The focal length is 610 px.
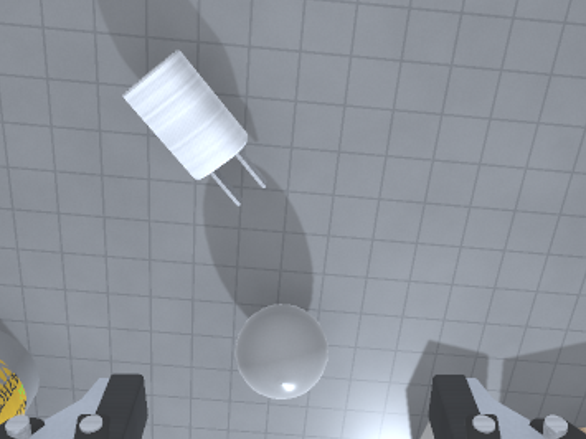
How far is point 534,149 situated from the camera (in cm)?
24.2

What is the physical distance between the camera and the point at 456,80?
0.755 ft

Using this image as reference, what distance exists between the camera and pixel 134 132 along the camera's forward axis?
0.242 meters

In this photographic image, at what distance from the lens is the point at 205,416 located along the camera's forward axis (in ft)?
1.006

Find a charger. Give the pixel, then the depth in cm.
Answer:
(190, 121), 21.7 cm

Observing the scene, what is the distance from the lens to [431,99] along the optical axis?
0.234 metres

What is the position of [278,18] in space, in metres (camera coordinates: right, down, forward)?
(-0.005, -0.074, 0.221)

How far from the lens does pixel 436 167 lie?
0.246m

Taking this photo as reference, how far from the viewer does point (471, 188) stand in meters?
0.250

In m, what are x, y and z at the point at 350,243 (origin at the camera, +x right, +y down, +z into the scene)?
(0.025, 0.010, 0.262)

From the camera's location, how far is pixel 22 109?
0.238 m

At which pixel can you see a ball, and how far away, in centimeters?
(281,352), 24.3 centimeters
